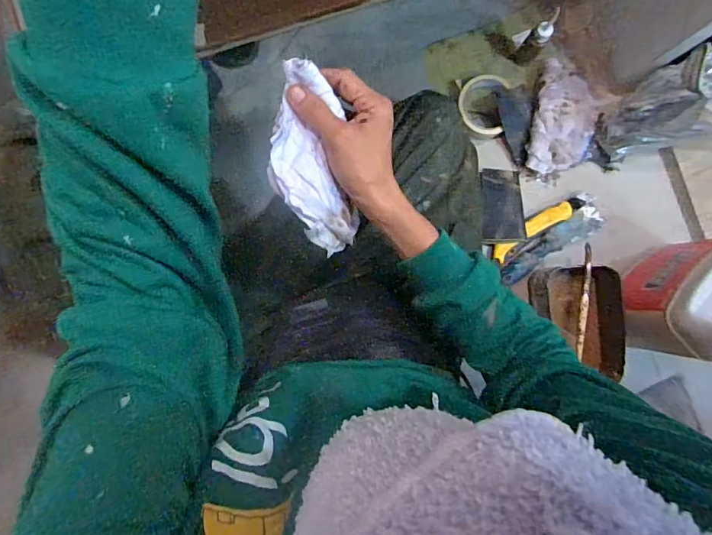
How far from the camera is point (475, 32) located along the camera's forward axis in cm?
79.2

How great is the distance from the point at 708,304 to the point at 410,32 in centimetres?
58.9

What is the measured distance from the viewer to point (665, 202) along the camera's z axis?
792mm

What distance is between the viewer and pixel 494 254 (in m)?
0.752

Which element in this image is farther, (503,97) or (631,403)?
(503,97)

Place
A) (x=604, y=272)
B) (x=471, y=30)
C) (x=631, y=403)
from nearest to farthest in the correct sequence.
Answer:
(x=631, y=403)
(x=604, y=272)
(x=471, y=30)

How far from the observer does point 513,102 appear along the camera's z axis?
76.2cm

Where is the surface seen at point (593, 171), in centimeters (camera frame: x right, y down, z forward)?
(39.5, -16.0, 79.2)

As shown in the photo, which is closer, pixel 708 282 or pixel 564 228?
pixel 708 282

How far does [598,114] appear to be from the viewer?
76.3cm

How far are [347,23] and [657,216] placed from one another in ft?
1.988

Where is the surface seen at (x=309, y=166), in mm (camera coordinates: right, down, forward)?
(-43, -91, 424)

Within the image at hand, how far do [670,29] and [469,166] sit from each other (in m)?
0.342

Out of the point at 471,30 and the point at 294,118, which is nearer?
the point at 294,118

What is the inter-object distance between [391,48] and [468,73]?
0.135 m

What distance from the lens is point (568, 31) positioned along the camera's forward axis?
0.769 metres

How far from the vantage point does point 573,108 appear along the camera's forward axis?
0.755 metres

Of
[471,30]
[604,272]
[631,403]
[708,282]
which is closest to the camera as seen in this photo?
[631,403]

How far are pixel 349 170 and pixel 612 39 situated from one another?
1.911ft

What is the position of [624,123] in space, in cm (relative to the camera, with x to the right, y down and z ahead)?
(41.6, -22.3, 73.9)

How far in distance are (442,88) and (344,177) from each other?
0.494 m

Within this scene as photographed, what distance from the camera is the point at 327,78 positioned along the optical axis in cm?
41.3

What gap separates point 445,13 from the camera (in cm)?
77.6
